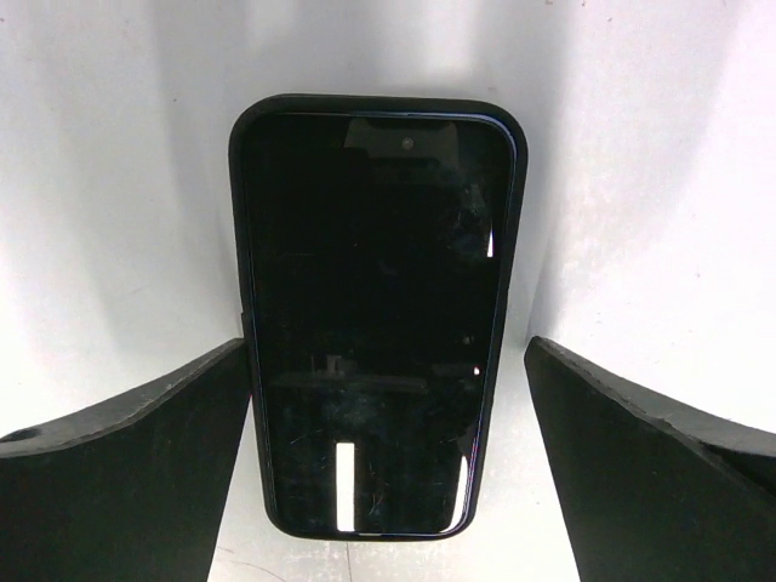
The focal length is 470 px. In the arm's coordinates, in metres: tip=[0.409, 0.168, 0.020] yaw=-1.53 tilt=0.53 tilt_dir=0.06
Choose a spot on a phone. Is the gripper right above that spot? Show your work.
Phone: at (376, 303)
Where the gripper would land: (386, 340)
Offset right in the image ~ -0.002 m
Offset up in the image ~ 0.015 m
Image right, in the arm's axes = (cos(yaw), sin(yaw)) = (cos(-1.53), sin(-1.53)) = (0.041, -0.999)
Image up, in the arm's axes = (-sin(yaw), cos(yaw)) = (0.999, 0.041)
Move = offset right * image right + offset up * image up = -0.002 * (0.041, -0.999) + 0.015 * (0.999, 0.041) = (0.015, 0.003) m
Target = tip + move = (0.409, 0.168) + (0.015, 0.003) = (0.424, 0.171) m
Length of the move = sqrt(0.015**2 + 0.003**2) = 0.015 m
Lined up (within 0.02 m)? 0.015 < 0.02, so yes
